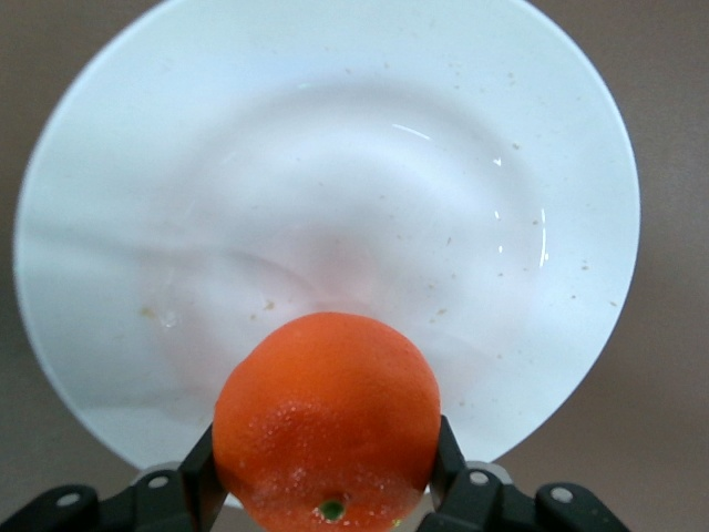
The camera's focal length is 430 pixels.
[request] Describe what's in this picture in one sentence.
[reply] An orange fruit sits between two black gripper fingers above a white plate dotted with crumbs, on a brownish surface.
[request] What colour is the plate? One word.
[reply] White
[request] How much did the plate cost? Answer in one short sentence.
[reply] I can't tell its price from the photo.
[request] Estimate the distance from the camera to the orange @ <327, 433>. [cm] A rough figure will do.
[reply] 12 centimetres.
